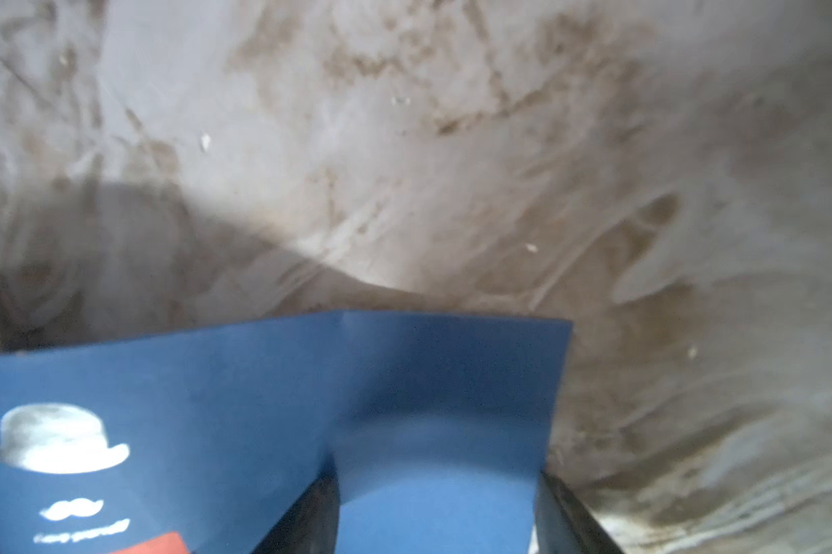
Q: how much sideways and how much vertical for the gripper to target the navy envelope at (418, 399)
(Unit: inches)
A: left: 0.2 inches, up: 1.1 inches
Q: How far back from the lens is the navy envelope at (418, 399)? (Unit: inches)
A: around 3.4 inches
